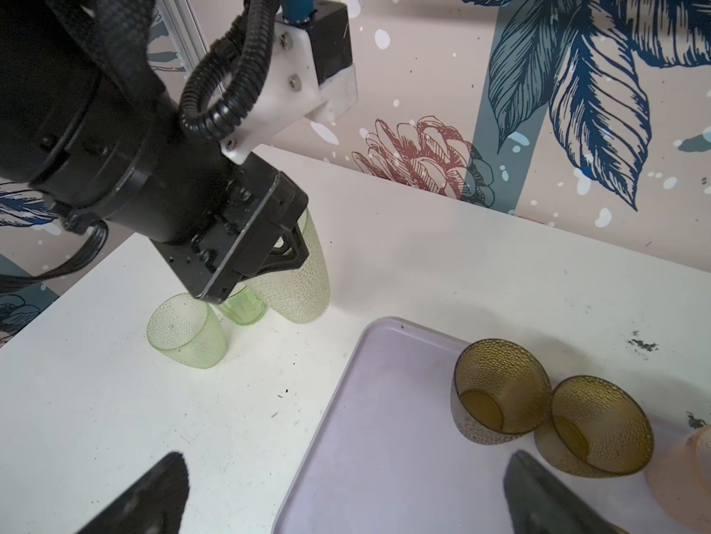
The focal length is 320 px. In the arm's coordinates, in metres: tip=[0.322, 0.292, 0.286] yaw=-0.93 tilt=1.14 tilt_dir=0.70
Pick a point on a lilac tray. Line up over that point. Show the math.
Lilac tray: pixel (394, 504)
Going straight down, the gripper lands at: (382, 527)
Gap right in the image ≈ 0.013 m
Gap up in the image ≈ 0.018 m
Image right, in the arm's axes = (cos(yaw), sin(yaw)) = (cos(-0.93), sin(-0.93)) = (0.598, -0.802)
Image up, in the arm's axes = (-sin(yaw), cos(yaw)) = (0.802, 0.598)
Move = gap right × image right + gap up × image up = 0.013 × (0.598, -0.802) + 0.018 × (0.802, 0.598) = (0.022, 0.000) m
Goal = tip + move = (0.322, 0.292) + (0.022, 0.000) = (0.344, 0.292) m
Length of the move = √(0.022² + 0.000²) = 0.022 m
Lined up to begin with (within 0.02 m)? 0.022 ≥ 0.02, so no
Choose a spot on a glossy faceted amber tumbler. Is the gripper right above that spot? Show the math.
Glossy faceted amber tumbler: pixel (500, 390)
Going straight down, the gripper lands at: (382, 527)
Gap right in the image ≈ 0.131 m
Gap up in the image ≈ 0.106 m
Image right, in the arm's axes = (cos(yaw), sin(yaw)) = (cos(-0.93), sin(-0.93)) = (0.598, -0.802)
Image up, in the arm's axes = (-sin(yaw), cos(yaw)) = (0.802, 0.598)
Move = gap right × image right + gap up × image up = 0.131 × (0.598, -0.802) + 0.106 × (0.802, 0.598) = (0.163, -0.042) m
Goal = tip + move = (0.322, 0.292) + (0.163, -0.042) = (0.485, 0.250) m
Length of the move = √(0.163² + (-0.042)²) = 0.168 m
Lined up (within 0.02 m)? 0.168 ≥ 0.02, so no
